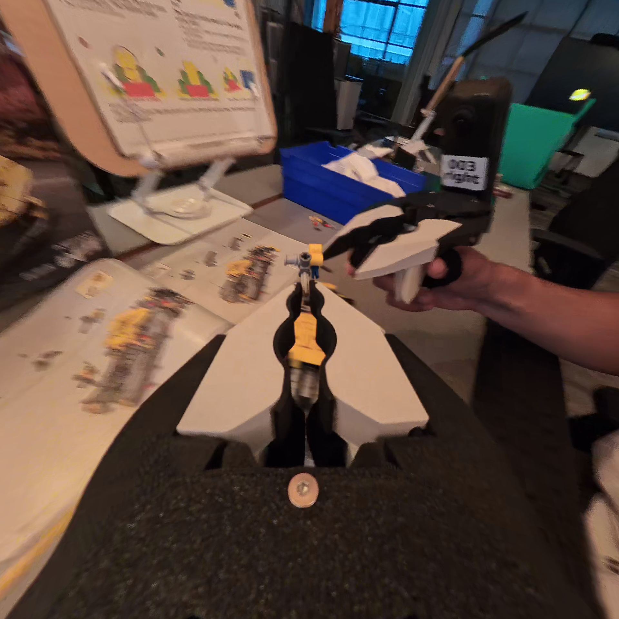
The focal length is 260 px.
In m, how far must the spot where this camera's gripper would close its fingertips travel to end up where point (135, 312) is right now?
0.23

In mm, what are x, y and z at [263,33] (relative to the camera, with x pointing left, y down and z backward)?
(541, -3226, -3038)

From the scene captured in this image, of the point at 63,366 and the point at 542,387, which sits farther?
the point at 542,387

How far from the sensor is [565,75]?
3.92m

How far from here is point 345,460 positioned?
0.725 ft

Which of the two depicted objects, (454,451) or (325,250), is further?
(325,250)

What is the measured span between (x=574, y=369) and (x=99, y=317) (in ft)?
6.75

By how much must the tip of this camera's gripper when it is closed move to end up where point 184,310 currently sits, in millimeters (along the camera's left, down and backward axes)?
(139, 16, -136)

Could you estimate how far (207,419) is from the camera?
6.6 centimetres

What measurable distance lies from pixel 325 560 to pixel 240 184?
0.73 meters

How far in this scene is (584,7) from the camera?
4120 millimetres

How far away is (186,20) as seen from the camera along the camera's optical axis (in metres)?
0.35

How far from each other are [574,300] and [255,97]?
552 mm

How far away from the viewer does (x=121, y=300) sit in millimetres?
289

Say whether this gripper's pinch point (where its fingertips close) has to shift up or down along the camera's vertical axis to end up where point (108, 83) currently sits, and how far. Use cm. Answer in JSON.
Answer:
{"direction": "up", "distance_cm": 24.2}

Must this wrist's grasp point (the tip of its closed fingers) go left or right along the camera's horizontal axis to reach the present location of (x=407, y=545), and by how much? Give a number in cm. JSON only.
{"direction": "right", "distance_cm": 1.6}

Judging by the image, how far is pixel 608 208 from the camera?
0.94 metres

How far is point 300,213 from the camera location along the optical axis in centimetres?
59.8

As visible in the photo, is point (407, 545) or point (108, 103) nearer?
point (407, 545)

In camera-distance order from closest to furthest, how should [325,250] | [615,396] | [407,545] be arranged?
[407,545] < [325,250] < [615,396]

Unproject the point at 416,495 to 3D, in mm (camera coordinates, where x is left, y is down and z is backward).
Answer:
(-20, 35, -49)

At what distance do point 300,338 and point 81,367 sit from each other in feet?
0.72

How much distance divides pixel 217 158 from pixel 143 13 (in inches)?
6.31

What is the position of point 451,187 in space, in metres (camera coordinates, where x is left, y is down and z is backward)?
(-0.136, -0.117, -0.249)

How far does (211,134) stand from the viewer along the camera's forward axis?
39.8cm

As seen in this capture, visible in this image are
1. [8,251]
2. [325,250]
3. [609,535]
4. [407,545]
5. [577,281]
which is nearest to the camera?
[407,545]

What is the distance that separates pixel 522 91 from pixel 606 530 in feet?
23.69
